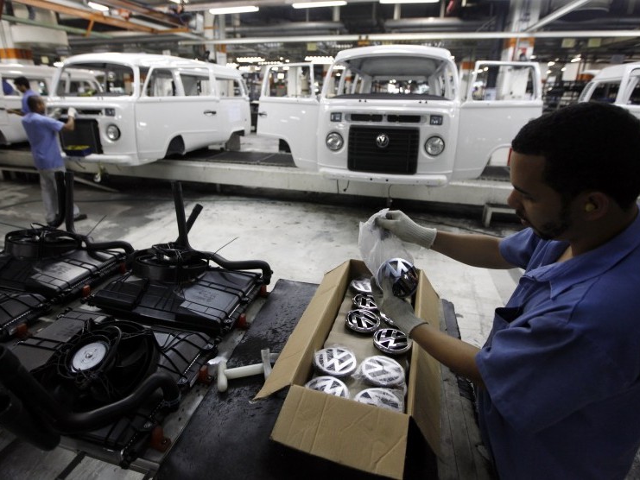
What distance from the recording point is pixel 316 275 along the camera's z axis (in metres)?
3.68

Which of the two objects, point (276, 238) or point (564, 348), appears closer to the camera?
point (564, 348)

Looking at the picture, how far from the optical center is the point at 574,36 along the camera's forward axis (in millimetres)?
8700

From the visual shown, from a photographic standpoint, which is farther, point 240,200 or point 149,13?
point 149,13

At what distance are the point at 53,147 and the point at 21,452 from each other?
4.25 meters

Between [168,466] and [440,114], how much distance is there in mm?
3857

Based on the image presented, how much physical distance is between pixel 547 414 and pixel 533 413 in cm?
3

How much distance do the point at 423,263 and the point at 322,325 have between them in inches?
100

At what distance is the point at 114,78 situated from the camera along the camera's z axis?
36.4 feet

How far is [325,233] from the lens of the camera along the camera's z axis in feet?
15.8

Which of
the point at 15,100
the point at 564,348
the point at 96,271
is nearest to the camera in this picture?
the point at 564,348

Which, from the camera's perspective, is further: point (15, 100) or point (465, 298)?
point (15, 100)

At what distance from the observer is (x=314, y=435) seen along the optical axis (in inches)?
44.7

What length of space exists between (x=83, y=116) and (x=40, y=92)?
494 centimetres

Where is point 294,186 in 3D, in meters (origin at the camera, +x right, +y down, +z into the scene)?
(-0.39, -0.80, 5.62)

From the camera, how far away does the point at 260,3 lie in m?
8.56

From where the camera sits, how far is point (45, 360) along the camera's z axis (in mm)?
1581

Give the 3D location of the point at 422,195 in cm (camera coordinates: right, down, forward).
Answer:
(141, -61, 521)

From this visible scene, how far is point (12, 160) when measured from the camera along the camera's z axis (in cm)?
679

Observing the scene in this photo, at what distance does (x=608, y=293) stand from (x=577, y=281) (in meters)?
0.10

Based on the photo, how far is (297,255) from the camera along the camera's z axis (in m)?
4.12

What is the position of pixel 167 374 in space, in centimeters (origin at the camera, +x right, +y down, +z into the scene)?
(-57, 50, 139)

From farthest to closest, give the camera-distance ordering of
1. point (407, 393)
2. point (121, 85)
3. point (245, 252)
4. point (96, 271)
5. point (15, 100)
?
point (121, 85) > point (15, 100) > point (245, 252) > point (96, 271) > point (407, 393)
